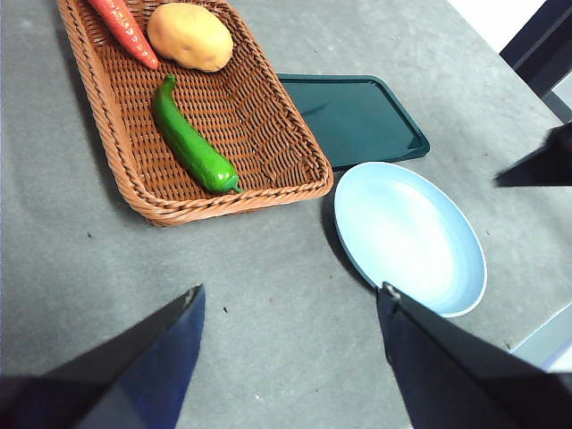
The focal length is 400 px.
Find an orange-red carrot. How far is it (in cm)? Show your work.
Location: (122, 27)
Edge pixels: (116, 39), (137, 23)
Size in pixels = √((137 - 116)² + (39 - 23)²) = 26 px
Real size ≈ 2.6 cm
Distance from the camera = focal length × real size / size in pixels = 400 × 2.6 / 26 = 40.0 cm
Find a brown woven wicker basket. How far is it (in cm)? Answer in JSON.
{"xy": [294, 147], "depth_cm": 41.1}
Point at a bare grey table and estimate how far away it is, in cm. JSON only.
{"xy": [267, 340], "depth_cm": 33.3}
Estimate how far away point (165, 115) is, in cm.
38.0
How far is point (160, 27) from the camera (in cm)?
41.8
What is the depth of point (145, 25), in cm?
44.6
